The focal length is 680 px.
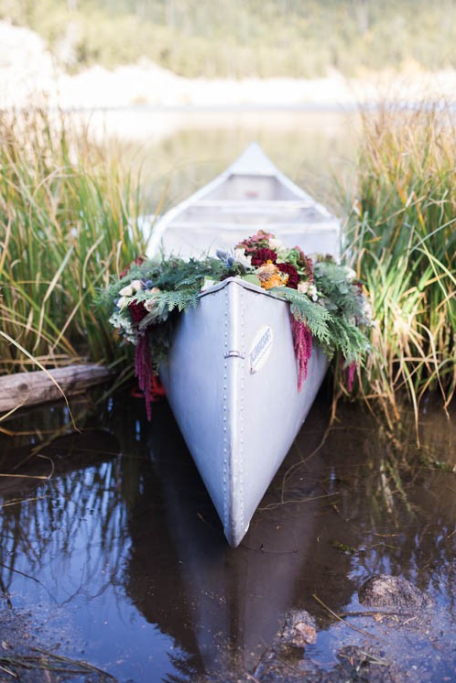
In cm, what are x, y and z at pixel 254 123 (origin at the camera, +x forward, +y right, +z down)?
(5049, 194, -1622)

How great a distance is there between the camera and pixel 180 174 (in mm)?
16344

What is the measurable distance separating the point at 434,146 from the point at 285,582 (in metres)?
2.90

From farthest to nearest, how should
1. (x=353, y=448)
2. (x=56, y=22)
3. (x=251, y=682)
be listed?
(x=56, y=22) → (x=353, y=448) → (x=251, y=682)

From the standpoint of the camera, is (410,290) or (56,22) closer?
(410,290)

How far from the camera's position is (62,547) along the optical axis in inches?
119

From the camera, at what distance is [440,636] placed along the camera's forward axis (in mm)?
2392

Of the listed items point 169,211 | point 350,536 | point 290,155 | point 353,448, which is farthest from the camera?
point 290,155

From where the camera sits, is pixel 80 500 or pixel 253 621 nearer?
pixel 253 621

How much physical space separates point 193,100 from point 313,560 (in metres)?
76.8

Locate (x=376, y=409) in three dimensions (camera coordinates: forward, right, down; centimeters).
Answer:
(433, 95, 43)

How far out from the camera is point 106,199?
4760 millimetres

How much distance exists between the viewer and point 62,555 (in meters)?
2.96

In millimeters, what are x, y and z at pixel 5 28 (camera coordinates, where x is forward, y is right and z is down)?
(64141, -20796, -29301)

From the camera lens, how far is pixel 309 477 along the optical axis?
3.57 metres

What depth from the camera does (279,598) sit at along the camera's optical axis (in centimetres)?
264

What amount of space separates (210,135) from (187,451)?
34.8 meters

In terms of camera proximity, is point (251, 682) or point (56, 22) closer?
point (251, 682)

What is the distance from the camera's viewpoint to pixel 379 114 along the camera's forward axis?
4595mm

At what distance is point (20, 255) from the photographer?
4304 millimetres

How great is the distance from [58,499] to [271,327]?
1445mm

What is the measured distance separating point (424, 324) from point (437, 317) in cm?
19

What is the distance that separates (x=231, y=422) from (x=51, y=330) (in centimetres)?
233
